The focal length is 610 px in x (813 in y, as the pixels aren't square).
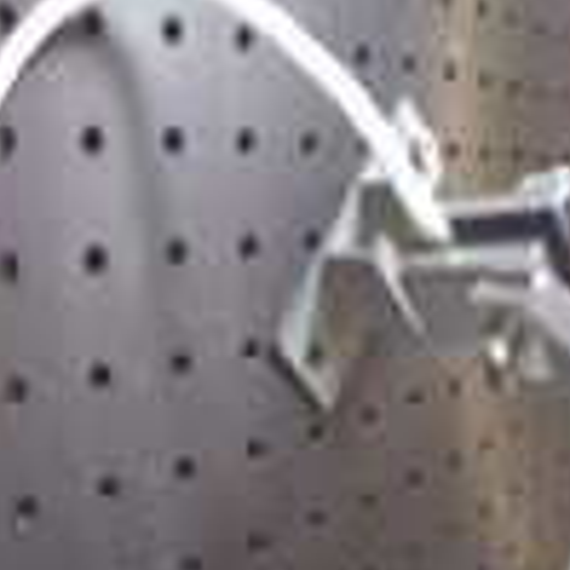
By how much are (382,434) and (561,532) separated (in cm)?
16.6

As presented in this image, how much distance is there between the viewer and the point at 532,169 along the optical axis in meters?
0.277

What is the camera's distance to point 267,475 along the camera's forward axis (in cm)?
19.6

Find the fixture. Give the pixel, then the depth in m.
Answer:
[359,308], 0.208 m

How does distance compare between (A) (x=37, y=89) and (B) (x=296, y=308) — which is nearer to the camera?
(A) (x=37, y=89)

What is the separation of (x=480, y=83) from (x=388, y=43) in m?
0.064

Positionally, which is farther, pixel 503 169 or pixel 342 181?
pixel 503 169

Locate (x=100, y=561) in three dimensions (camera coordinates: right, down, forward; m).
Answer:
(-0.054, 0.060, 0.164)

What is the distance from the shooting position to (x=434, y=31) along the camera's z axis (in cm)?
23.2

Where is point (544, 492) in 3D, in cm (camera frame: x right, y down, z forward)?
(14.0, 8.5, 30.2)

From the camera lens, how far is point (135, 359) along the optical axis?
0.168m

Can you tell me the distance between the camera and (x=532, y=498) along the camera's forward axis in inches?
11.60

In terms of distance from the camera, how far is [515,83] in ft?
0.880

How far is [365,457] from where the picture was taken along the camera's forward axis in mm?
221

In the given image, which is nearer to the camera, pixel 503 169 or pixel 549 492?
pixel 503 169

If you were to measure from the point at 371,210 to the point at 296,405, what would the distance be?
5.7 cm

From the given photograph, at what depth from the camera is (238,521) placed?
19.1cm

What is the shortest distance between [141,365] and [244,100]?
68 mm
